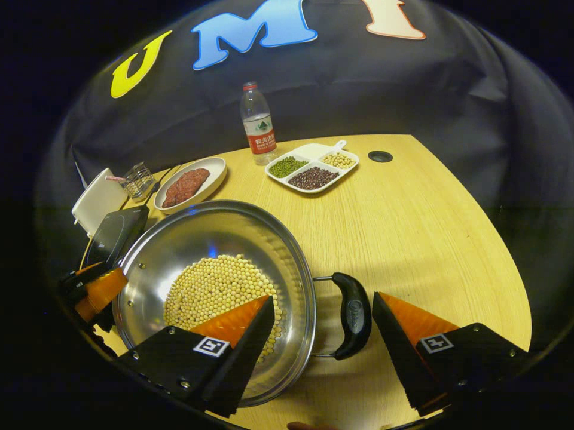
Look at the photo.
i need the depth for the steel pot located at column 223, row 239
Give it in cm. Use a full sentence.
Measured from the camera, the steel pot located at column 223, row 239 is 24.0 cm away.
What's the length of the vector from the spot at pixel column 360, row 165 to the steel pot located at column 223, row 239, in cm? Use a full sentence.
distance from the spot at pixel column 360, row 165 to the steel pot located at column 223, row 239 is roughly 28.7 cm
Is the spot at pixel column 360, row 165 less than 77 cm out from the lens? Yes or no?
yes
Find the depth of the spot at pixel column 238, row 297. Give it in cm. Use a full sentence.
The estimated depth of the spot at pixel column 238, row 297 from the camera is 19.7 cm.
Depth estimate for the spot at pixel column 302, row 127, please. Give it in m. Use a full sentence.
Looking through the camera, the spot at pixel column 302, row 127 is about 0.474 m away.
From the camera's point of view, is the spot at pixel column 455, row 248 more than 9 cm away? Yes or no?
yes
